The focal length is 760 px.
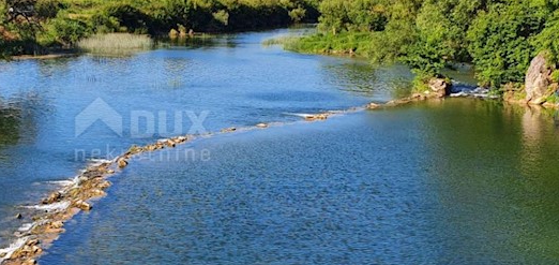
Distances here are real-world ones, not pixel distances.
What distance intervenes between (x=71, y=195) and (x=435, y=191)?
17229mm

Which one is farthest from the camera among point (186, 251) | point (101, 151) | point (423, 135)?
point (423, 135)

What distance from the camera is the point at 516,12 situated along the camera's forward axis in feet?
220

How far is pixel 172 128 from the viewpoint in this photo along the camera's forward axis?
5078cm

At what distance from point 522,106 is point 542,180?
2472 cm

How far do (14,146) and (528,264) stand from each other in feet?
90.2

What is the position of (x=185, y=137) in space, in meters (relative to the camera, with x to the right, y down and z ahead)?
(-5.96, 0.34, 47.90)

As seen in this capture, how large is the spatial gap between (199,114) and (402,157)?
56.2 ft

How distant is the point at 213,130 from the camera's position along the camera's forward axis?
5081 centimetres

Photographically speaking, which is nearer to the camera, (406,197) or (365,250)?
(365,250)

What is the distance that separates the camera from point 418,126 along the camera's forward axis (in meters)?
54.2

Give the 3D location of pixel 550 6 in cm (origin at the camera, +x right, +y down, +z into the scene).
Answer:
(1991, -940, 6142)

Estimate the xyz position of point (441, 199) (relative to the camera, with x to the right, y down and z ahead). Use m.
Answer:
(7.25, 3.04, 36.73)

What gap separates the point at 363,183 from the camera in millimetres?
38767

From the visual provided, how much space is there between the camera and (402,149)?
1837 inches

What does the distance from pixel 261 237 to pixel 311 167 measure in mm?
11638

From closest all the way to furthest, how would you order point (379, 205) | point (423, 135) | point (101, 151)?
point (379, 205)
point (101, 151)
point (423, 135)

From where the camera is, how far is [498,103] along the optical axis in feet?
215

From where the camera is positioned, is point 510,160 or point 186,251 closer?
point 186,251

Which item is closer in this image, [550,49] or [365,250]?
[365,250]

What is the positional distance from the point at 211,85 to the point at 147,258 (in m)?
45.0

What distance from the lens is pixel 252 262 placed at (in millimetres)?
27468

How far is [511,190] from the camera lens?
127 ft
